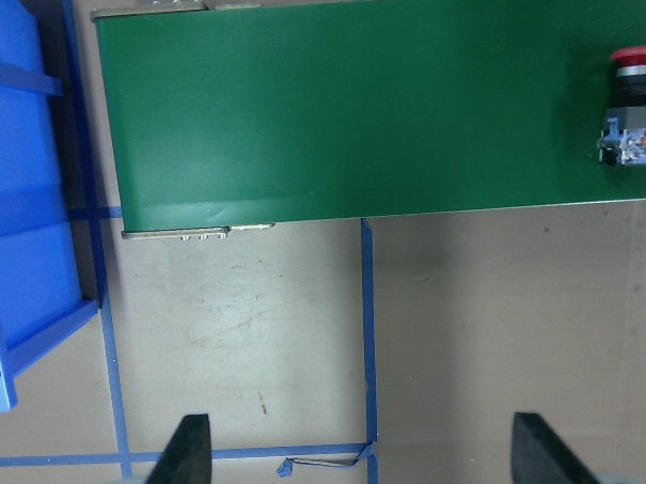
Can you tell if the spot at column 29, row 175 is closer to the camera than the spot at column 47, row 483?
[A] Yes [B] No
A
Please report the distance between the lens and the spot at column 475, row 248.
[A] 63.4 cm [B] 89.7 cm [C] 44.9 cm
C
Tell me how far into the scene the spot at column 459, row 240 sits, measured from the camera.
[A] 64.8 cm [B] 136.1 cm [C] 44.7 cm [D] 93.9 cm
C
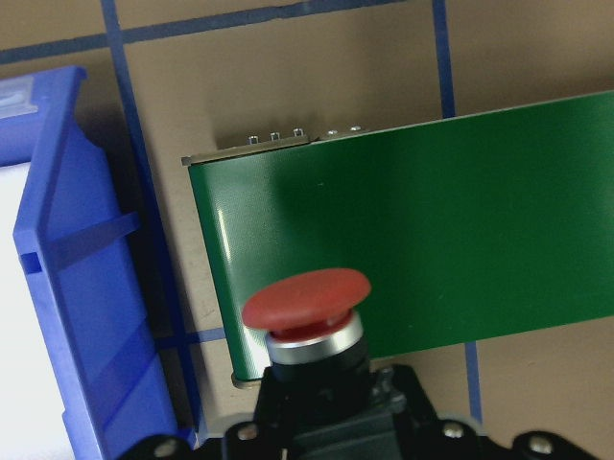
Can you tell if the spot at column 104, row 194 is closer to the camera than the spot at column 259, row 322?
[A] Yes [B] No
B
Please report the distance between the lens and the spot at column 432, row 370.
[A] 39.1 cm [B] 8.3 cm [C] 18.0 cm [D] 85.2 cm
A
Tell me how far into the scene the spot at column 245, row 297 sits, measured from the camera.
[A] 30.3 cm [B] 61.7 cm
A
